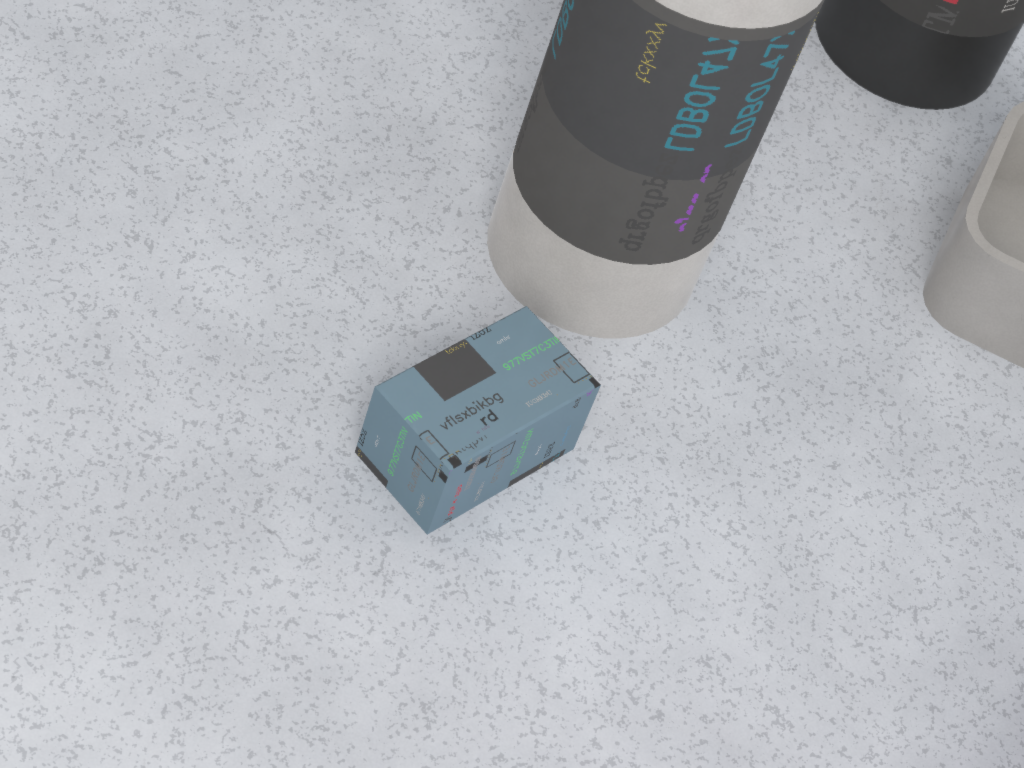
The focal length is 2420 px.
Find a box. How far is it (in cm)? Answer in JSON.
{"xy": [475, 418], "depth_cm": 74.9}
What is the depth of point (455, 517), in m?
0.77
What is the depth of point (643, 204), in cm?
77.7
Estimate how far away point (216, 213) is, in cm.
82.5
